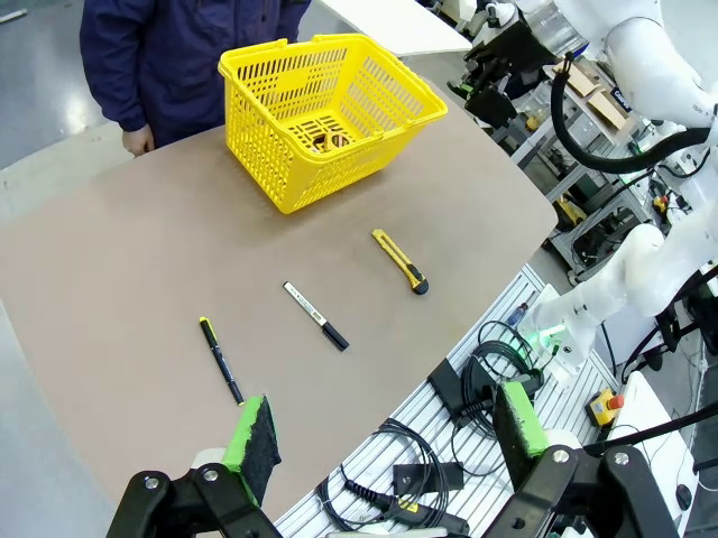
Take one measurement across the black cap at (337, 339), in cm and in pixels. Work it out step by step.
True span ≈ 4.9 cm
Endpoints: (323, 325), (346, 348)
Span in the image = √((346 - 323)² + (348 - 325)²) = 33 px
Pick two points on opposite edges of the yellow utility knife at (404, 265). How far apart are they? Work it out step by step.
True span ≈ 14.5 cm
Endpoints: (377, 229), (425, 292)
Span in the image = √((425 - 377)² + (292 - 229)²) = 79 px
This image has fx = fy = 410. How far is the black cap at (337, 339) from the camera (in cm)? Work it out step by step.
Depth = focal length · true span / span in the image = 410 · 4.9 / 33 = 60.9 cm
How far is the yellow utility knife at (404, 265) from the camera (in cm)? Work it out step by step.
Depth = focal length · true span / span in the image = 410 · 14.5 / 79 = 75.3 cm
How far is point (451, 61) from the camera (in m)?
3.612
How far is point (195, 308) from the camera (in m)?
0.549
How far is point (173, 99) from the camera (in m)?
0.728
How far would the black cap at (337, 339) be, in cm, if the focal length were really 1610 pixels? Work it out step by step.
Depth = focal length · true span / span in the image = 1610 · 4.9 / 33 = 239.1 cm
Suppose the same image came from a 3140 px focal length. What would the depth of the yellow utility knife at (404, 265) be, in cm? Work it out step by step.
Depth = focal length · true span / span in the image = 3140 · 14.5 / 79 = 576.3 cm
